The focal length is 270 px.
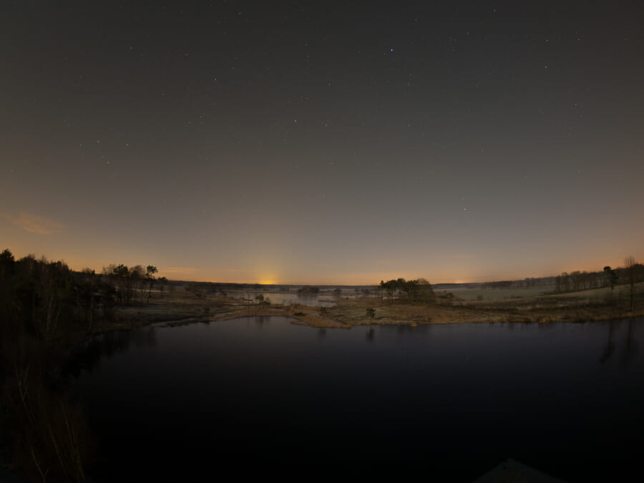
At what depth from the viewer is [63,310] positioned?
109ft

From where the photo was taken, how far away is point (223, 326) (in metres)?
57.4

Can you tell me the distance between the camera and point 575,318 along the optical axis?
54.0 metres

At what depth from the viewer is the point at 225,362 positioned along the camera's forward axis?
3253 cm

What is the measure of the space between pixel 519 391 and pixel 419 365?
31.4 ft

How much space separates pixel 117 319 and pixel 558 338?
8040 cm

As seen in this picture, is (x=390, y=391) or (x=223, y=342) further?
(x=223, y=342)

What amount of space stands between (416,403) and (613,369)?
23538 millimetres

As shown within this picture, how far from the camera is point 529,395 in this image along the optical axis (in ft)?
74.5

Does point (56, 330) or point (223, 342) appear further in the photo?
point (223, 342)

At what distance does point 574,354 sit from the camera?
3309 centimetres

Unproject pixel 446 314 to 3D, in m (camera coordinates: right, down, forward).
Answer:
(32.46, 19.08, 70.50)

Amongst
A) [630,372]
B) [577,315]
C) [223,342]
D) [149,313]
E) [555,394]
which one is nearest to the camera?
[555,394]

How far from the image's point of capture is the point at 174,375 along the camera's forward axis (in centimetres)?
2794

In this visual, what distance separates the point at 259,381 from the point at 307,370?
563 cm

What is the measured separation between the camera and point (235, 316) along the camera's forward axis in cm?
7219

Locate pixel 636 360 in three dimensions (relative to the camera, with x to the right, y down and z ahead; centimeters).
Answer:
(3501, 1322, 3002)

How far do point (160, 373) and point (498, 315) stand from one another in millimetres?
70386

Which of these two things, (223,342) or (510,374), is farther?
(223,342)

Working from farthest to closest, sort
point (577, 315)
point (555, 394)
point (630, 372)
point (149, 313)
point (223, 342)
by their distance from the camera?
point (149, 313) > point (577, 315) > point (223, 342) > point (630, 372) > point (555, 394)

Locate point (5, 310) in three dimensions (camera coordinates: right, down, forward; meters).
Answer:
(-29.85, 6.48, 25.42)

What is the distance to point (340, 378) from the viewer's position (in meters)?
27.2

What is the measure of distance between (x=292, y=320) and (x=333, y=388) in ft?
142
